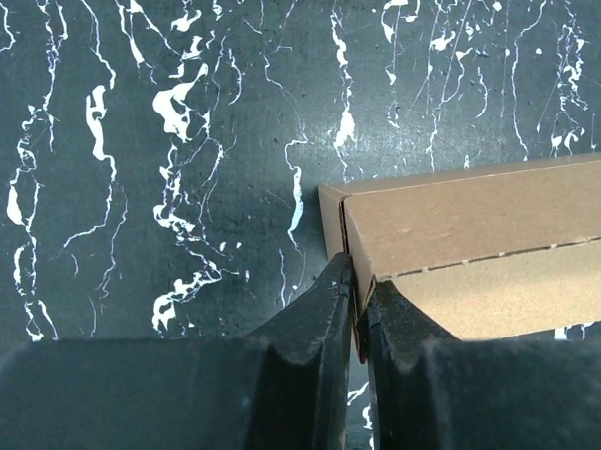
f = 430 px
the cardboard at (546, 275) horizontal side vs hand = Right
